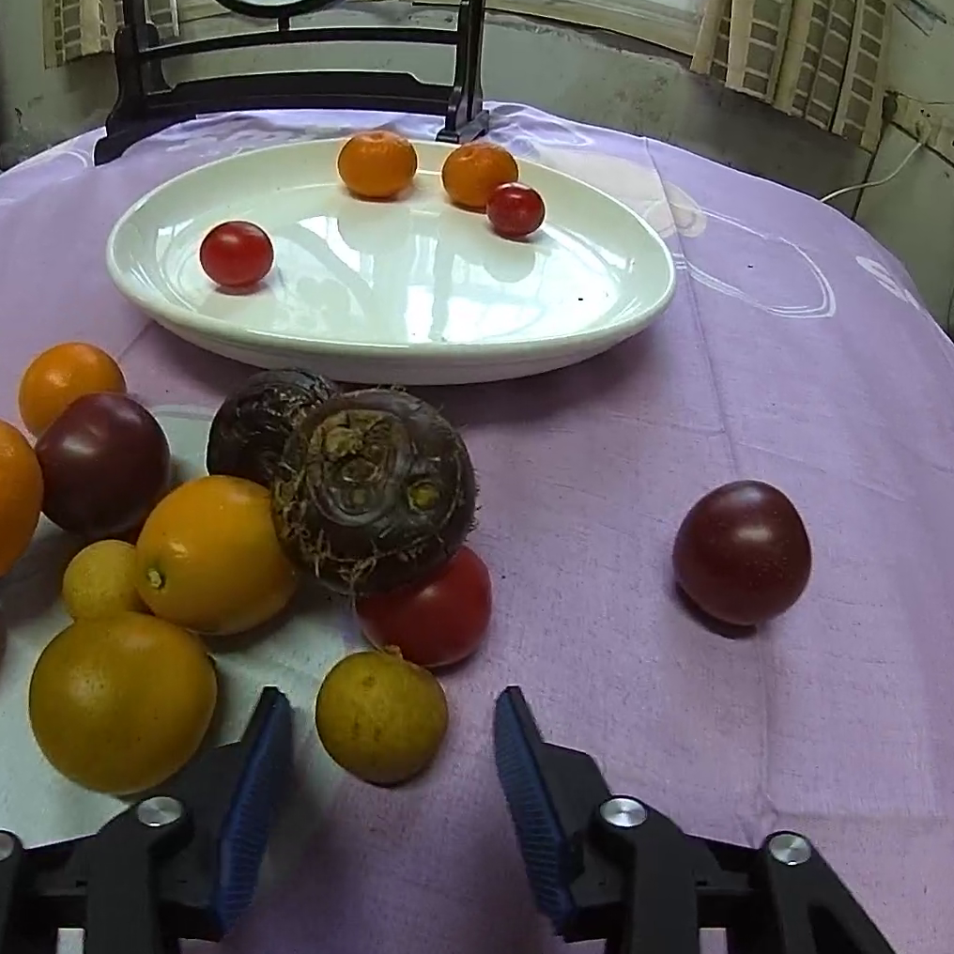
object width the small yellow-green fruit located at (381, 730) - 2.8 centimetres
